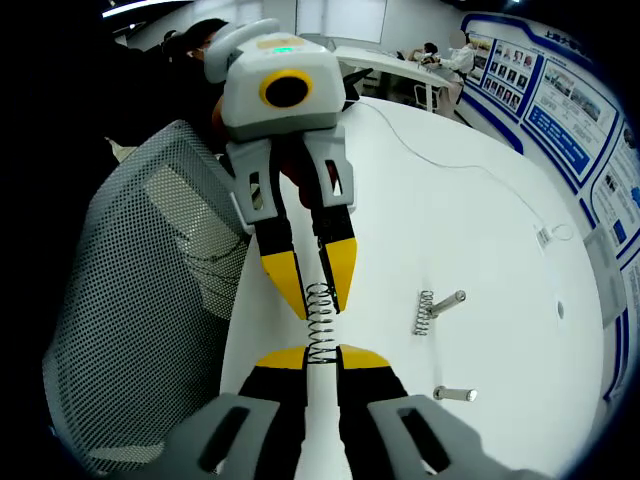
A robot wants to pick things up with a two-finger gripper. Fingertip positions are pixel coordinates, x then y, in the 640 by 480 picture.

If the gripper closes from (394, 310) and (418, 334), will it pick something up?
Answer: No

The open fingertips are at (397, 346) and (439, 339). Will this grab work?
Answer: No

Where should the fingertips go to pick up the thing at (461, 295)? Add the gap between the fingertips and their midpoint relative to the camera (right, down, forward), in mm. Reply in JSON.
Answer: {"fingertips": [[440, 288], [450, 322]], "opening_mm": 39, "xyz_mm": [127, 60, 189]}

